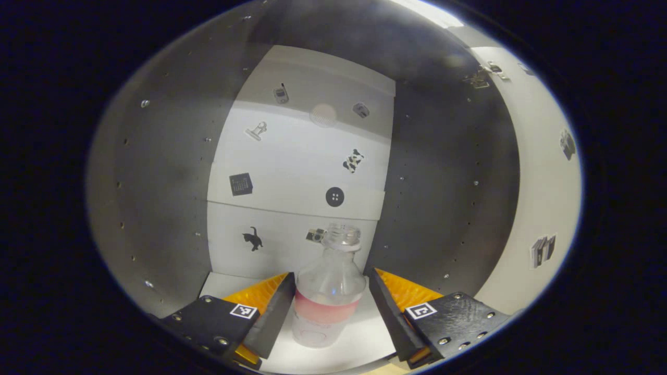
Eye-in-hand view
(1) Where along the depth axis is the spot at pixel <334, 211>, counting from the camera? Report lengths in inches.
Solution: About 14.4 in from the camera.
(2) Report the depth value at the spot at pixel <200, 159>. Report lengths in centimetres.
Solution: It's about 20.2 cm away.
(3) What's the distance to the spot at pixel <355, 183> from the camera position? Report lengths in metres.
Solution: Close to 0.378 m.
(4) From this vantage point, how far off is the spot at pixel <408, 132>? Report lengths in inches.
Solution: The depth is 13.8 in.
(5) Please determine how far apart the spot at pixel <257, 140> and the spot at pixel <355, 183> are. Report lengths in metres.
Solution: My estimate is 0.238 m.
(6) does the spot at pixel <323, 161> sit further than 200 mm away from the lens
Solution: yes
